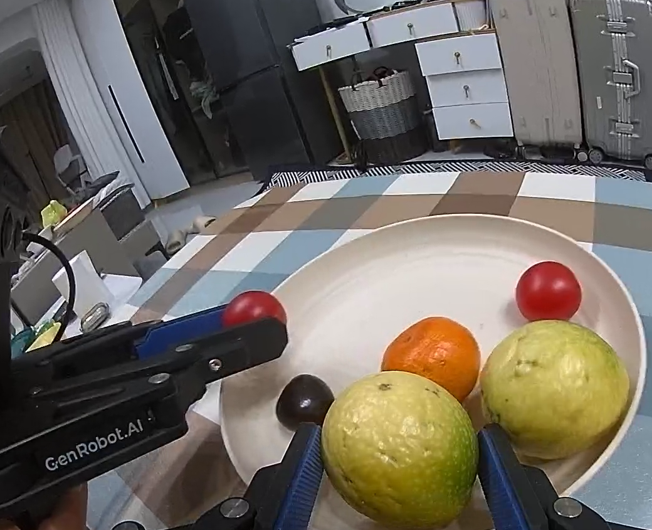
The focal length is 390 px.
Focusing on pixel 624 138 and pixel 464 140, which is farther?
pixel 464 140

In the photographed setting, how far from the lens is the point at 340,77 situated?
200.0 cm

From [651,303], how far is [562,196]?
0.14m

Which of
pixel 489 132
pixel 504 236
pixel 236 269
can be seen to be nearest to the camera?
pixel 504 236

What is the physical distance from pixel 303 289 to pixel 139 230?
170.1cm

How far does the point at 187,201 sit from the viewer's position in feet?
9.56

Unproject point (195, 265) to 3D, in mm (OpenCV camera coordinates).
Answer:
(-141, -4, 401)

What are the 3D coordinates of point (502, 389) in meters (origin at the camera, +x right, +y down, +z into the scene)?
(0.054, 0.037, 0.105)

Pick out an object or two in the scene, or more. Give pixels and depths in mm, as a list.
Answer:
- dark round fruit (304, 401): 154 mm
- yellow-green guava (399, 457): 88 mm
- small tomato (546, 290): 149 mm

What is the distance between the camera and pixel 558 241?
0.582ft

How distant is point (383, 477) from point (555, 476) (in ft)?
0.20

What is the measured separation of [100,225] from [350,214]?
1169 millimetres

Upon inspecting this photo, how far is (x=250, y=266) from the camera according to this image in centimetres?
34.3

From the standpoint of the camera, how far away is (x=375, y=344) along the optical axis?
197 mm

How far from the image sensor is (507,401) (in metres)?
0.10

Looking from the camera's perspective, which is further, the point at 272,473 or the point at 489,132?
the point at 489,132

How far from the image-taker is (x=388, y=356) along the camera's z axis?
0.15 metres

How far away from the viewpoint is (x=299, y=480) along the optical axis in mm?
85
